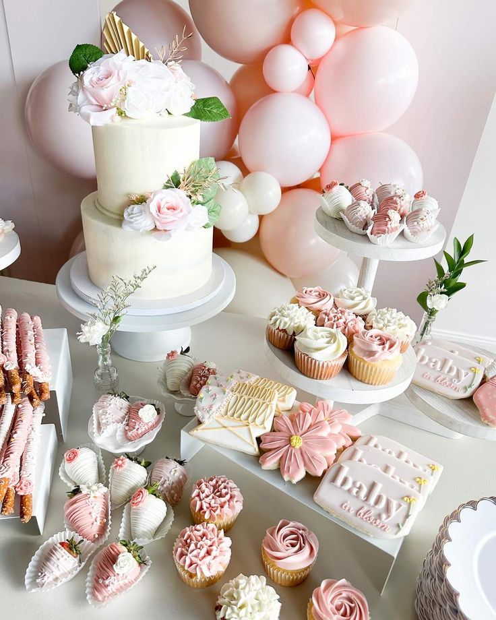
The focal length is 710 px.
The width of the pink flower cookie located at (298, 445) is 0.10 m.
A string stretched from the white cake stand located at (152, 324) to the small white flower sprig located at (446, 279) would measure 0.44 m.
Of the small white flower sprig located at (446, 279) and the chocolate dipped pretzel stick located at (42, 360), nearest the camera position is the chocolate dipped pretzel stick.
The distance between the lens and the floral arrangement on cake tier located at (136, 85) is 0.95 m.
